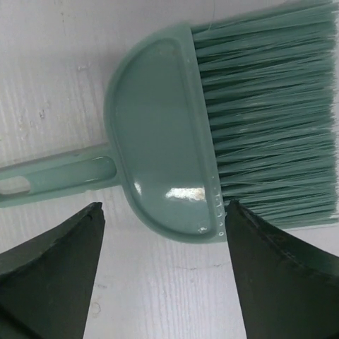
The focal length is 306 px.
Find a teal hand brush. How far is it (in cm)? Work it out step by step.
Pixel: (171, 162)
Opposite edges: (149, 37), (182, 240)
Size in the image = √((182 − 149)² + (240 − 37)²) = 206 px
Physical size ≈ 11.4 cm
Depth = focal length × physical size ÷ size in the image = 306 × 11.4 ÷ 206 = 16.9 cm
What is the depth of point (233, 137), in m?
0.163
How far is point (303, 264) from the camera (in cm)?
7.3
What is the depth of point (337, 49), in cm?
15.0
